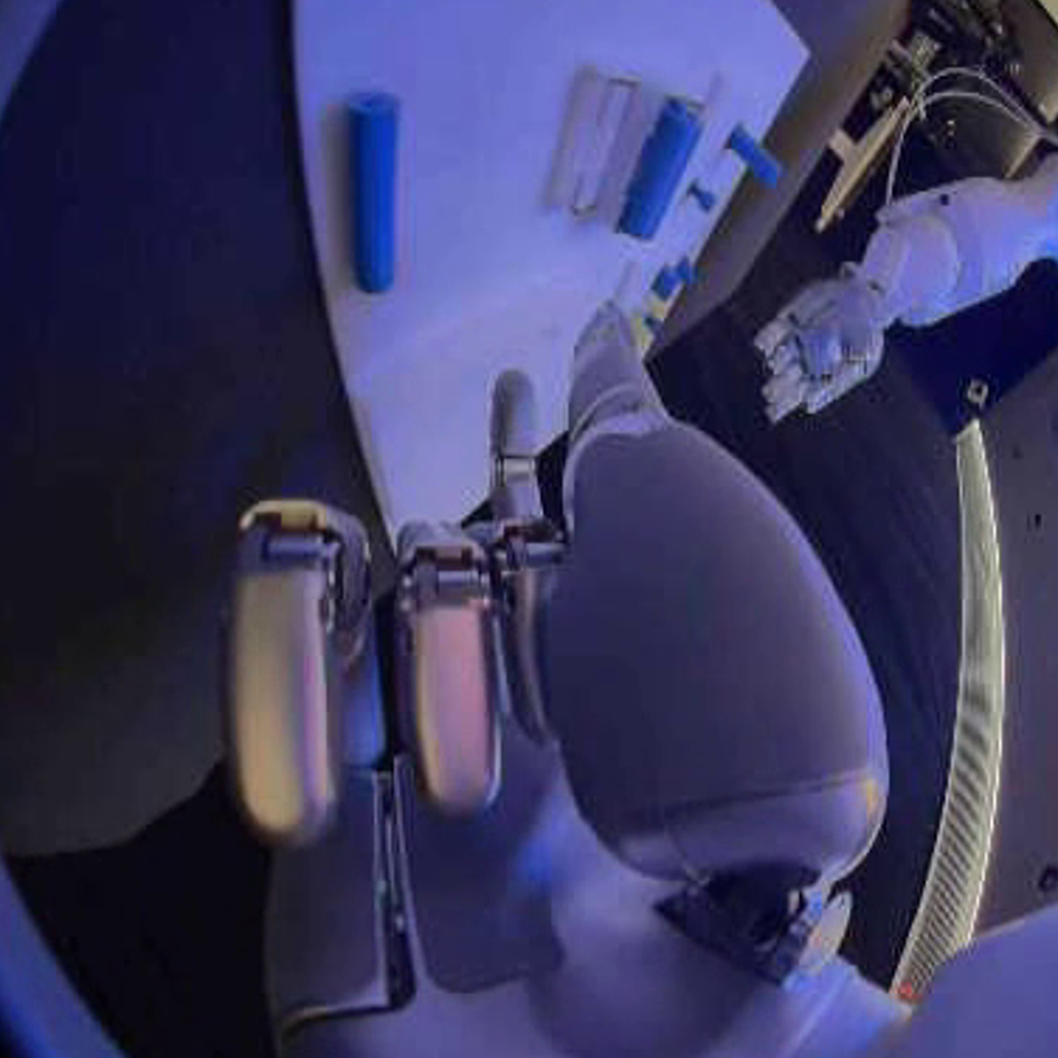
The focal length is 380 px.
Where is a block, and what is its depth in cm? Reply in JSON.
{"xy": [662, 167], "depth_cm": 16.4}
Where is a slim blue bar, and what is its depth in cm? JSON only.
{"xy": [372, 187], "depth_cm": 8.6}
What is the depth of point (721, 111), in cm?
20.5
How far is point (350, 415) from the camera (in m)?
0.16
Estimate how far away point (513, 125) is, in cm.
12.1
